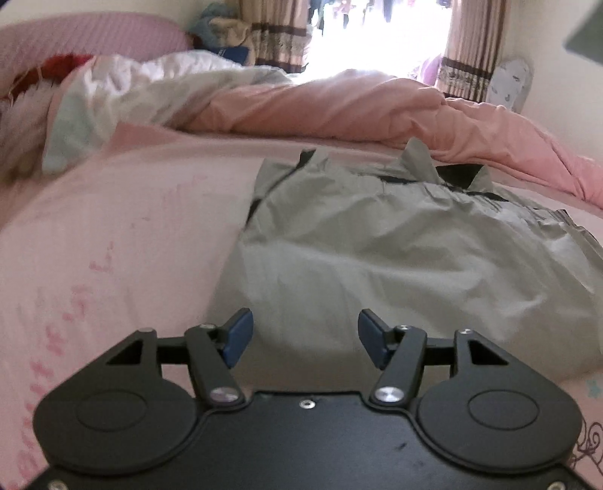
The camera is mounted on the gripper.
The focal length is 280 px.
The camera sees the spot at <446, 215> at a depth of 26.6 cm.
The distance between the lens and the spot at <493, 300> is 16.9 cm.
Of the spot at <341, 406> and the spot at <308, 315>, the more distant from the viewpoint is the spot at <308, 315>.
The spot at <408, 226> has a depth from the camera of 25.1 cm.
The distance from the camera to the spot at <147, 79> comes out to 61.1 cm.
